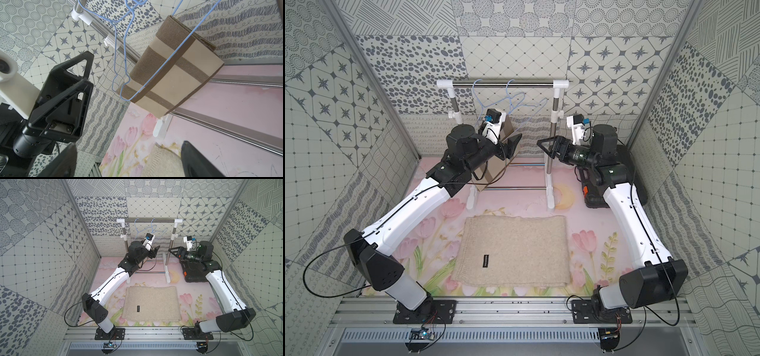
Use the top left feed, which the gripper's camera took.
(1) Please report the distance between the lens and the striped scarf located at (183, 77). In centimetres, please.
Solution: 41.8 centimetres
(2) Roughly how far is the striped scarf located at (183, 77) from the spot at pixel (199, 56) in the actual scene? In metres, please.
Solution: 0.073 metres
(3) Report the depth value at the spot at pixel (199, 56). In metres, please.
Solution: 0.381 metres
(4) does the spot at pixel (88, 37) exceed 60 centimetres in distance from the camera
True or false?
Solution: true
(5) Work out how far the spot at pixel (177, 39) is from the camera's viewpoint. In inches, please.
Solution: 13.3 inches
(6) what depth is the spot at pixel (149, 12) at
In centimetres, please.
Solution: 50.0 centimetres
